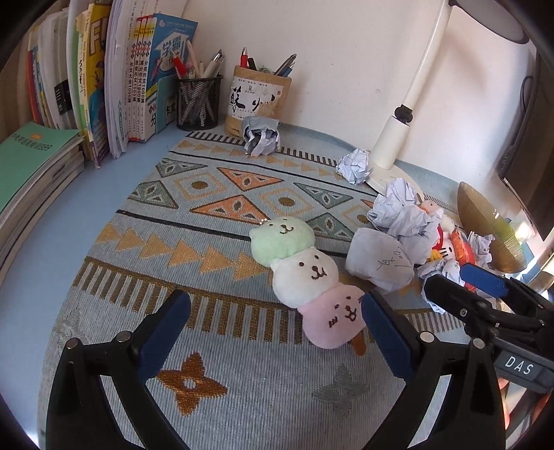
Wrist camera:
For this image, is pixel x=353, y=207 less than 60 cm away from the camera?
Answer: yep
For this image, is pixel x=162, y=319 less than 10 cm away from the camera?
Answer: yep
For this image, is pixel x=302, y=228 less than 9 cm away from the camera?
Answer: nope
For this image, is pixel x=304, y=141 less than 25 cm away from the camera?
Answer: nope
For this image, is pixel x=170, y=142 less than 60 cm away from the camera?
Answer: yep
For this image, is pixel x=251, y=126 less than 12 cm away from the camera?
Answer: nope
